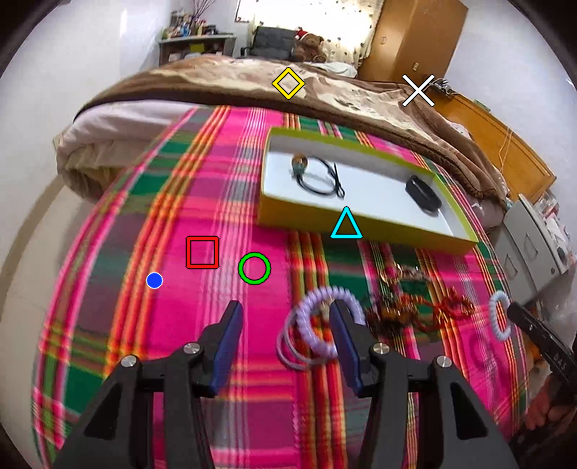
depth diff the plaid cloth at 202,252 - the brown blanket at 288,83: -62.9cm.
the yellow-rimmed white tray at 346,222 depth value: 18.4cm.
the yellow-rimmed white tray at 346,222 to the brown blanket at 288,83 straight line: 93.9cm.
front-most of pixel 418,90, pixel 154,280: Pixel 154,280.
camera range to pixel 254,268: 16.4cm.
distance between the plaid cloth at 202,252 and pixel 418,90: 220.5cm.
